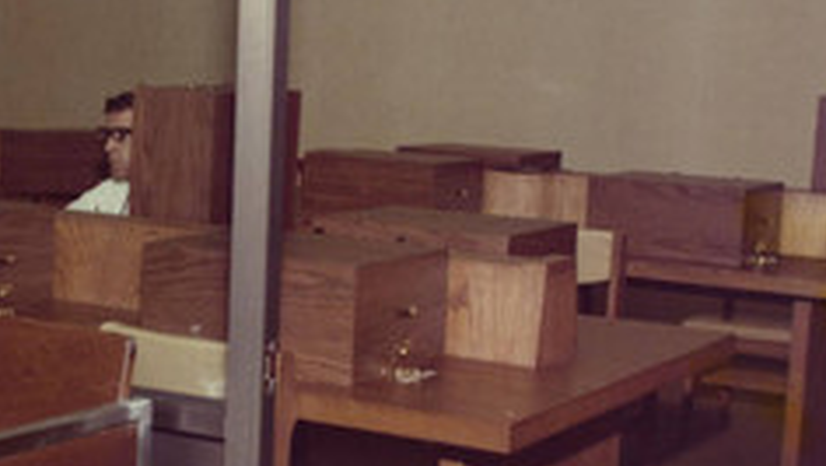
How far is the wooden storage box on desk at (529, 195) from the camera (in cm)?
540.6
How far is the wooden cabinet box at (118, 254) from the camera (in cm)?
345.7
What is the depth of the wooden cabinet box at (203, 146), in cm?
333.8
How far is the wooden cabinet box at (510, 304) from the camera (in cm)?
345.9
